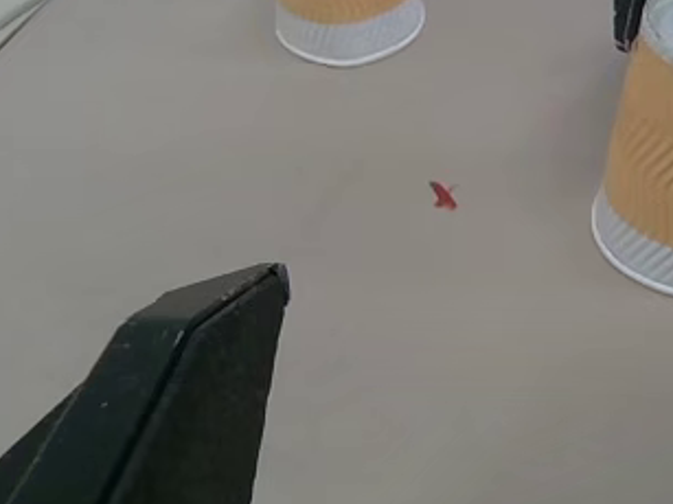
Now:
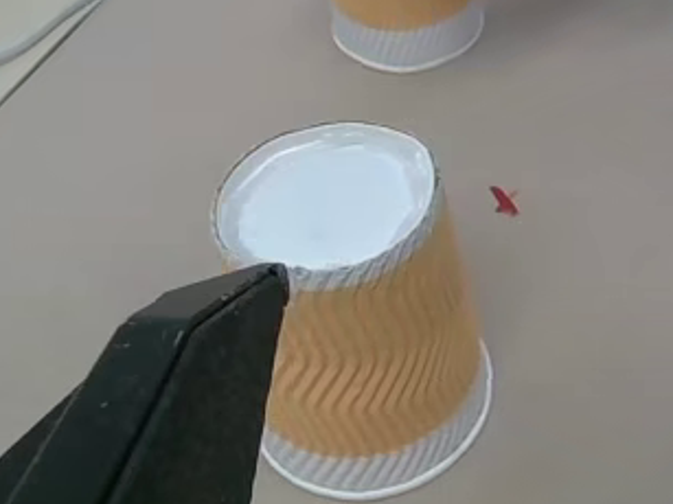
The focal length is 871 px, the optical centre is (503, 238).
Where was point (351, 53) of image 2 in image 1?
[292, 53]
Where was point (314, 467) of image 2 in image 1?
hidden
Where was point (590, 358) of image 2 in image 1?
[529, 342]
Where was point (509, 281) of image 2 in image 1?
[449, 270]
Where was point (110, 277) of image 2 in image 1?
[48, 278]
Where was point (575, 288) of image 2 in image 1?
[514, 275]
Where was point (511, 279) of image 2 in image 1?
[451, 268]
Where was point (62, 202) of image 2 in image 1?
out of view
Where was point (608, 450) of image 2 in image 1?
[546, 431]
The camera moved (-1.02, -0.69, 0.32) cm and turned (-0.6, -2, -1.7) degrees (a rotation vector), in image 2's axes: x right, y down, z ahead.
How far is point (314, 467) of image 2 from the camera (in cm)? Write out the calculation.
Match in image 1: hidden, so can't triangulate
Depth by eye ≈ 22.7 cm
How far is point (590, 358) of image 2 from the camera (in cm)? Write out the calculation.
Match in image 1: (529, 342)
Lens distortion: small
Without the rotation = (529, 342) rotated by (0.6, 2, 1.7) degrees = (556, 334)
Disparity in x = 556 - 590 = -34 px
Pixels from centre = 556 - 503 = 53 px
Depth = (focal length · move right - pixels from centre · move ahead) / disparity = (871 · (-1.02) - 53 · 0.32) / (-34) = (-888.42 - 16.96) / (-34) = -905.38 / (-34) = 26.6 cm
